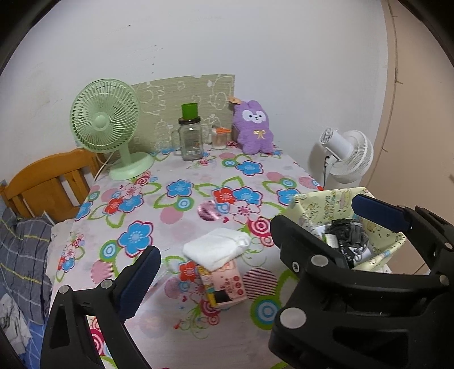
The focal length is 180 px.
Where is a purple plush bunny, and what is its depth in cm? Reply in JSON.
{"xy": [255, 128], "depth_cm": 57.3}
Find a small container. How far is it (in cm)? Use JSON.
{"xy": [220, 139], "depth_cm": 61.2}
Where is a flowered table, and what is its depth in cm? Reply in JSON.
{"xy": [182, 216], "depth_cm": 36.8}
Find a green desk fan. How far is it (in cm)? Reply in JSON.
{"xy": [105, 125], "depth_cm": 33.4}
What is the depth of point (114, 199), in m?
0.410
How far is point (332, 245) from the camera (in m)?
0.231
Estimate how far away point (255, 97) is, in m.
0.619
